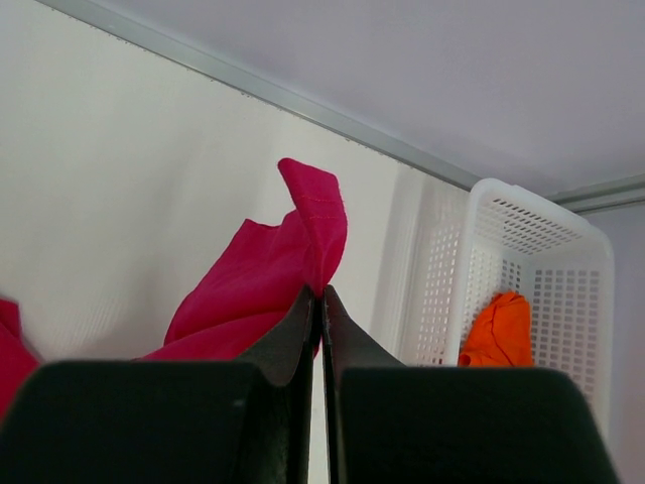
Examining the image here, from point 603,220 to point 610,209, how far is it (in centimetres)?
1.7

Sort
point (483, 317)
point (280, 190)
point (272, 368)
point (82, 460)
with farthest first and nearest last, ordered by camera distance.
1. point (483, 317)
2. point (280, 190)
3. point (272, 368)
4. point (82, 460)

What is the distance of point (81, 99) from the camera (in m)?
0.354

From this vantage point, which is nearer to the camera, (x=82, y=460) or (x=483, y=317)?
(x=82, y=460)

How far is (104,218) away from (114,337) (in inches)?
4.17

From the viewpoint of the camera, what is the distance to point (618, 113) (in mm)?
388

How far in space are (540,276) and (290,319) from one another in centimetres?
56.2

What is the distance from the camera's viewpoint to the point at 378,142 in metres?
0.495

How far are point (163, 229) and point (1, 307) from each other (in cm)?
13.7

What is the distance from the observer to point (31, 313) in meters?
0.321

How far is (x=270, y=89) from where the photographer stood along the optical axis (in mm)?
441

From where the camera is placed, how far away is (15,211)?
32.4 centimetres

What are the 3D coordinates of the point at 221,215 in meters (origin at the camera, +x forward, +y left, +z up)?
(0.396, 0.103, 0.026)

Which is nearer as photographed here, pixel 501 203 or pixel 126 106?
pixel 126 106

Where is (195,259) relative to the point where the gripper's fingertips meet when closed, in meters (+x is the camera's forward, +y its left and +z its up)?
(0.231, 0.122, 0.001)

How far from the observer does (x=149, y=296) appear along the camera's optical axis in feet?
1.181

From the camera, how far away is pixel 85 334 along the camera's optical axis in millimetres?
335

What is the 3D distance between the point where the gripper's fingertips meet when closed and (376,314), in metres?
0.325

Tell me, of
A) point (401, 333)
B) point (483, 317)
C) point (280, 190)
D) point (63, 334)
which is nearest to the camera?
point (63, 334)

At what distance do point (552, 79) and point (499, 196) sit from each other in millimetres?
124

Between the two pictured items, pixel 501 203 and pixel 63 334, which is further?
pixel 501 203

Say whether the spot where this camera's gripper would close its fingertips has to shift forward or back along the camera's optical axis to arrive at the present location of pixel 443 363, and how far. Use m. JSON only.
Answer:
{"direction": "forward", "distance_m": 0.220}

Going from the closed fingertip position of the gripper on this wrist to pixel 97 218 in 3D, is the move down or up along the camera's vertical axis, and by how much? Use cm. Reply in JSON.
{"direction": "up", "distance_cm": 3.9}

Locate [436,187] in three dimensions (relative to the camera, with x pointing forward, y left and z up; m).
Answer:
(0.521, -0.149, 0.072)

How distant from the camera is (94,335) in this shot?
1.108 feet

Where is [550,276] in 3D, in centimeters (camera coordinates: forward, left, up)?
(55.4, -32.1, -5.0)

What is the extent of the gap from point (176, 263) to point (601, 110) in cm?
44.1
